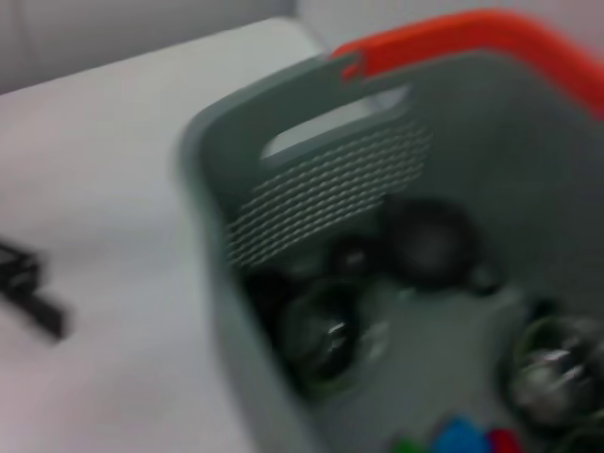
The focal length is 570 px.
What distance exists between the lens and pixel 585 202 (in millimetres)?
401

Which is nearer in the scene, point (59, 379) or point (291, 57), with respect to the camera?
point (59, 379)

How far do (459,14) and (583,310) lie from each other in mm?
238

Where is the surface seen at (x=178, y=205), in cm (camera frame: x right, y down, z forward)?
(-11.5, -2.2, 51.3)

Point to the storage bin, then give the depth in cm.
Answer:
[311, 189], 42.0 cm

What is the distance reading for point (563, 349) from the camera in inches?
17.14

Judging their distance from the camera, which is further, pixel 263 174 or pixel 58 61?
pixel 58 61

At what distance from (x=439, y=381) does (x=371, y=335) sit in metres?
0.062

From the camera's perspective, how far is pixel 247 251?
0.421 metres

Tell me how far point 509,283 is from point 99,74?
459 mm

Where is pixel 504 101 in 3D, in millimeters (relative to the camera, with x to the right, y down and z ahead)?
(141, -92, 414)

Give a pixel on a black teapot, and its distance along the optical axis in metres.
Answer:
(429, 241), 0.460 metres

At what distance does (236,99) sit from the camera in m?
0.320

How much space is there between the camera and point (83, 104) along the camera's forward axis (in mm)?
579

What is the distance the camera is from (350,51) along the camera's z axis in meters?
0.355

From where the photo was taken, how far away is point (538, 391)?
16.61 inches

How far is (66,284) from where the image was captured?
1.495 ft

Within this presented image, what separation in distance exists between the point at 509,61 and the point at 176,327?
310 mm

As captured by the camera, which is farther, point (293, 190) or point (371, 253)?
point (371, 253)
